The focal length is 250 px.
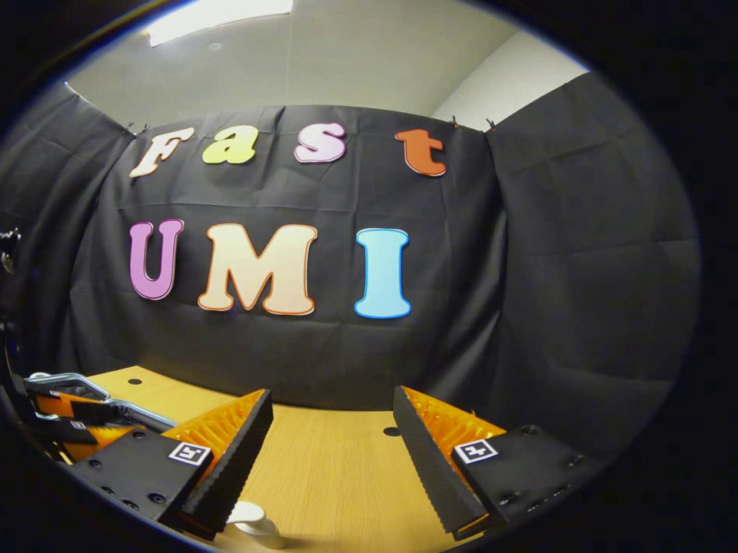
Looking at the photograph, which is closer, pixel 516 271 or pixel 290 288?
pixel 290 288

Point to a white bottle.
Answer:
(250, 524)

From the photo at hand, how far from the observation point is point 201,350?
60.5 cm

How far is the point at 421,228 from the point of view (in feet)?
2.55

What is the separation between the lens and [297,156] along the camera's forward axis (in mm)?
758

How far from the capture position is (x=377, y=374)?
686mm

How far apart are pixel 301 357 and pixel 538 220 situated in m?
0.95

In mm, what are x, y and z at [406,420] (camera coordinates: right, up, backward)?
(26, -98, -124)

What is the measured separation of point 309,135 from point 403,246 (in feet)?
2.00

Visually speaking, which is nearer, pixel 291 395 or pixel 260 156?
pixel 291 395

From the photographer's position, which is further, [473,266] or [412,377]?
[473,266]

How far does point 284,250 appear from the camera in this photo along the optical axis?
27.20 inches

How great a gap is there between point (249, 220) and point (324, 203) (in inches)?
9.70

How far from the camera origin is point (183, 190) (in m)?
0.65

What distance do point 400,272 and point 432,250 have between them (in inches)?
5.47

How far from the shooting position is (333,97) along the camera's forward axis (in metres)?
1.79

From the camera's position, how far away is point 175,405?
1.448ft

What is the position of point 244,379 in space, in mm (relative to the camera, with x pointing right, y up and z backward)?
(-377, -364, -625)
